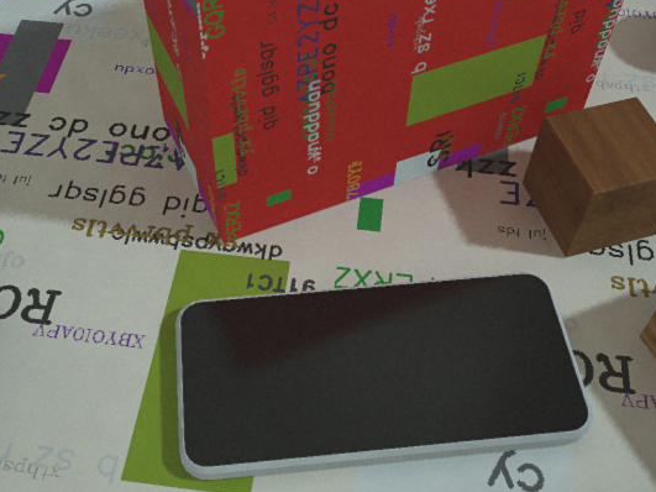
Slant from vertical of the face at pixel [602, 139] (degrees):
90
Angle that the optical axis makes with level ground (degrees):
54
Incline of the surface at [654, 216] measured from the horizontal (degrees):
90
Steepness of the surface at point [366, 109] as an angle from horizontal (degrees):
90
